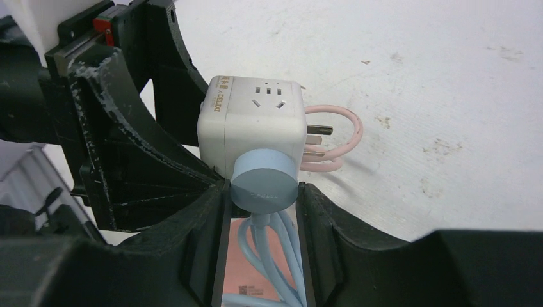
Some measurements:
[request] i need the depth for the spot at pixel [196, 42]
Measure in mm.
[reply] 508 millimetres.
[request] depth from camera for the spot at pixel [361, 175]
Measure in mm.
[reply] 319 millimetres.
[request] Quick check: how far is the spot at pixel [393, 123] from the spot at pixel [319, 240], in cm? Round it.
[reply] 29 centimetres.
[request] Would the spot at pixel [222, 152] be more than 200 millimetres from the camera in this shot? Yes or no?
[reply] No.
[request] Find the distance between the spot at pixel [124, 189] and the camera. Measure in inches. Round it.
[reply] 5 inches.
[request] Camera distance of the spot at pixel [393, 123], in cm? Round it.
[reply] 33 centimetres.
